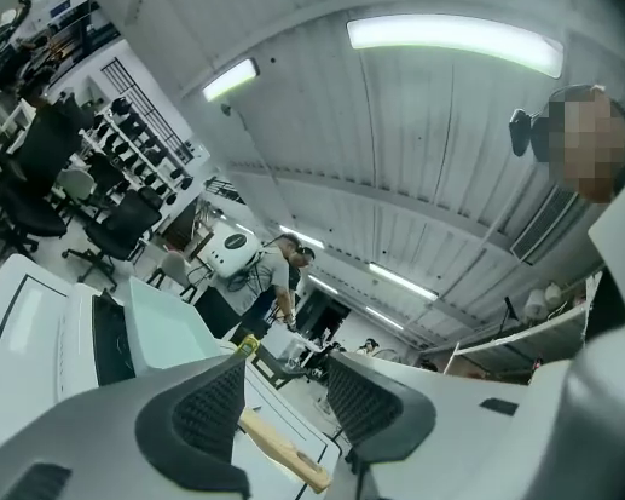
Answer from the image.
nearer the camera? the spot at column 336, row 254 or the spot at column 318, row 282
spot at column 336, row 254
The spot at column 137, row 162 or the spot at column 294, row 214, which one's closer?
spot at column 137, row 162
Need to know if the spot at column 322, row 205 is further from the camera than the spot at column 378, row 322. (yes/no)
no
At what distance from the camera does the spot at column 362, row 303 appear, in m? Digits only.
4.60
Roughly how far is the spot at column 362, row 303 from the spot at column 336, row 254 in the actual scene, in m? Digits only.
1.45
Compute the norm of the vector from the spot at column 318, row 282 to the spot at column 294, row 214. (Unit: m) Digits only.
2.03
